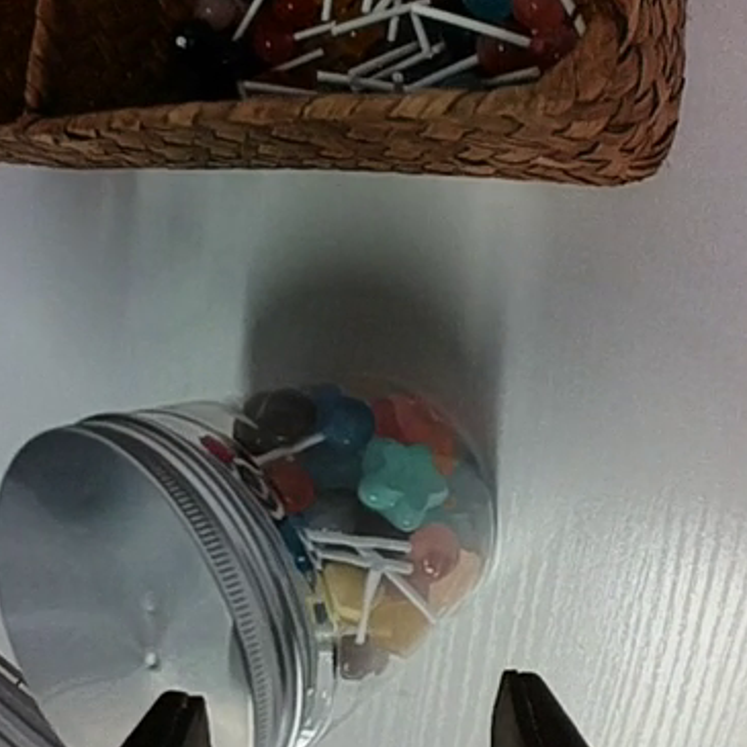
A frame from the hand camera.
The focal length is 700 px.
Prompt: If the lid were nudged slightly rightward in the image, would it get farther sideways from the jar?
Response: No.

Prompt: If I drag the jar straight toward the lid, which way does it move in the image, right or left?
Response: Left.

